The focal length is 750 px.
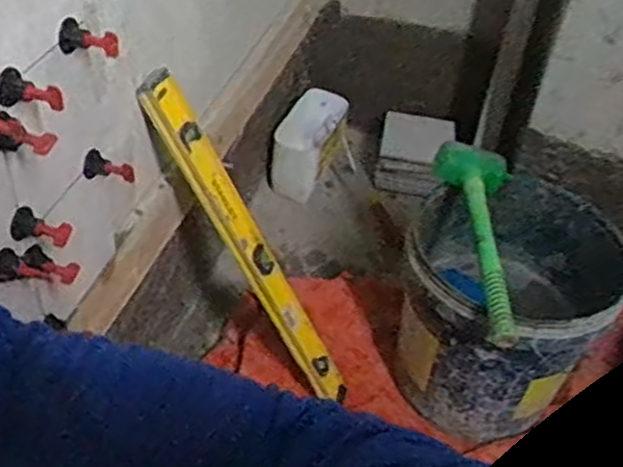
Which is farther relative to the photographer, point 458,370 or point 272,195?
point 272,195

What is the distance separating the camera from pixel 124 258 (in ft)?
3.08

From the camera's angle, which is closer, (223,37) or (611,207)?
(223,37)

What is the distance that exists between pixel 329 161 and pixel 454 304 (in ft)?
2.27

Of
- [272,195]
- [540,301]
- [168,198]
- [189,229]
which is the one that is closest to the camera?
[168,198]

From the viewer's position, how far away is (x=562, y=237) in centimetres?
122.5

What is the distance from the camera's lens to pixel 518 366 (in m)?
1.05

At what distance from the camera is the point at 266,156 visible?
63.30 inches

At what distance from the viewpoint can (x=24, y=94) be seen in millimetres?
606

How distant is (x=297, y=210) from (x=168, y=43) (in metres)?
0.79

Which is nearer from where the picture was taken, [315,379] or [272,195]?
[315,379]

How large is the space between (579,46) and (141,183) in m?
0.70

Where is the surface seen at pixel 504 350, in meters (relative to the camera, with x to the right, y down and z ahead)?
(0.252, 0.154, 0.988)

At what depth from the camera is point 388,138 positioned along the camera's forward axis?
1756mm

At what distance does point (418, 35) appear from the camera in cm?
164.6

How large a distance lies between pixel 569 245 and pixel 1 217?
0.90m

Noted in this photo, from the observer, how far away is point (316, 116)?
174.1 cm

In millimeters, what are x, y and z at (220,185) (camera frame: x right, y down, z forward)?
(-124, -65, 1012)

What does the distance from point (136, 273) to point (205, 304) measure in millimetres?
368

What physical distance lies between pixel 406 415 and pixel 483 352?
263 mm

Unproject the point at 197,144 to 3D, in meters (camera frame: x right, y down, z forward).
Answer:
(-0.147, -0.115, 0.970)

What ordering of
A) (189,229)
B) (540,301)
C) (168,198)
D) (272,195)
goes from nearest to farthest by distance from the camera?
(168,198) → (189,229) → (540,301) → (272,195)

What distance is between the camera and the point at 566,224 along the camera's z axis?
47.99 inches
